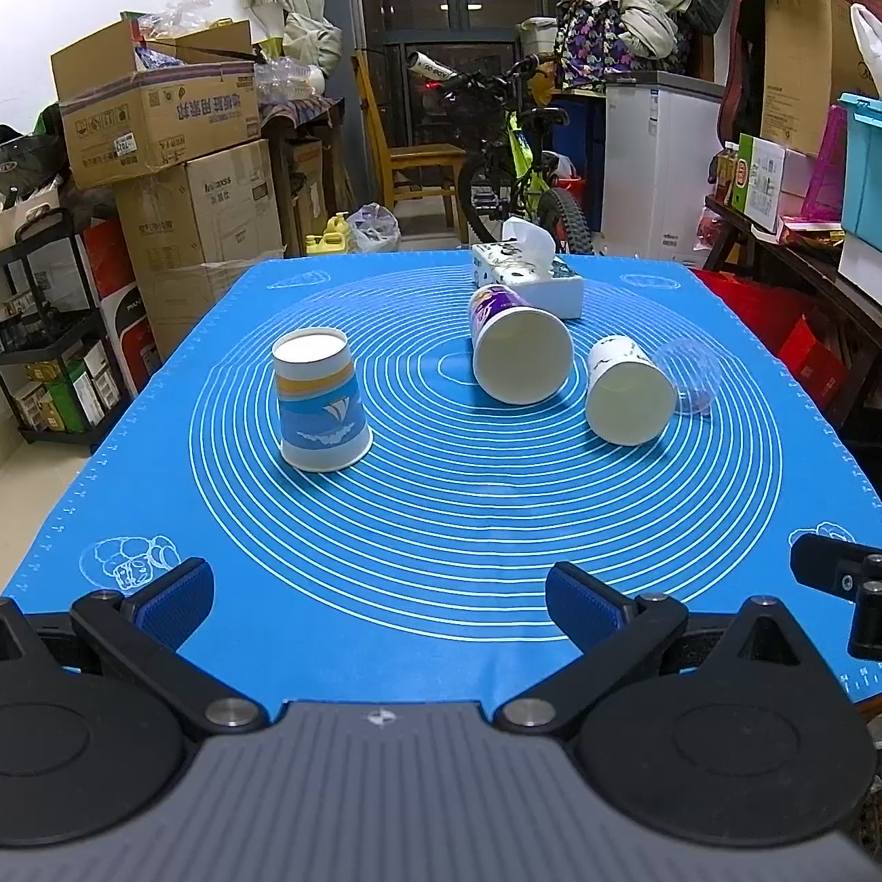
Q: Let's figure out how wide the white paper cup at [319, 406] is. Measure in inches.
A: Approx. 2.2 in
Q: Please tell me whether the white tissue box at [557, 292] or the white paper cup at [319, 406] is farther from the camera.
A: The white tissue box
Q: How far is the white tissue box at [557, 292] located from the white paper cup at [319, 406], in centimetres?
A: Approx. 30.7 cm
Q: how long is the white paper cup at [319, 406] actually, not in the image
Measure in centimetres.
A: Approx. 10.1 cm
